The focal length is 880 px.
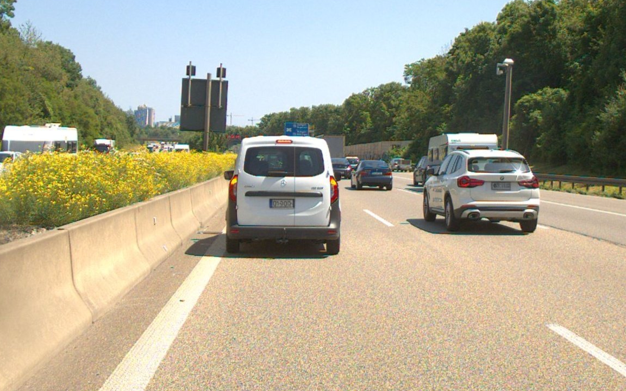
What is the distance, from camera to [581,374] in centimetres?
633

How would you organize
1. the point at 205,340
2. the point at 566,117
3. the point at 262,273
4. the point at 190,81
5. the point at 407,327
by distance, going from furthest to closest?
the point at 566,117
the point at 190,81
the point at 262,273
the point at 407,327
the point at 205,340

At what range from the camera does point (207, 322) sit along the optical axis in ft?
26.5

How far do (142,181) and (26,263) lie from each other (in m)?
5.86

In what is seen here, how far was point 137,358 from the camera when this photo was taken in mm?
6735

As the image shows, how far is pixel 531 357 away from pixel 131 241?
5.58m

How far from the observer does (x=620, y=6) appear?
197 feet

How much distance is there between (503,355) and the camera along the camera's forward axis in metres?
6.87

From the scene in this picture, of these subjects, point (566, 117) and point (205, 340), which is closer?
point (205, 340)

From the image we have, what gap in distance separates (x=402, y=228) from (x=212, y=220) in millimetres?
4603

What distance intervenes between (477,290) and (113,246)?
4217mm

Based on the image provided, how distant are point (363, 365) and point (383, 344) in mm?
748

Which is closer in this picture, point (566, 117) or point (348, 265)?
point (348, 265)

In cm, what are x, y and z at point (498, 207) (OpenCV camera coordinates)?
(368, 23, 1739)

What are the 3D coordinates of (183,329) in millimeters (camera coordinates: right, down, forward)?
(-1148, 1128, 7832)

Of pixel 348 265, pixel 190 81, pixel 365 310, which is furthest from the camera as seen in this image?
pixel 190 81

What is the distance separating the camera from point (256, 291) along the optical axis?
9.93 meters

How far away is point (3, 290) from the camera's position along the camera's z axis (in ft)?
19.3

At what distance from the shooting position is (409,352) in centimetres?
705

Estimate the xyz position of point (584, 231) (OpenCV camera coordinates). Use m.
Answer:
(5.77, 0.73, 18.67)

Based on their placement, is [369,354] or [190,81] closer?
[369,354]

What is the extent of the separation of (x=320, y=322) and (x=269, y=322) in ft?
1.56

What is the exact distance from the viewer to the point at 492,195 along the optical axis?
57.5ft
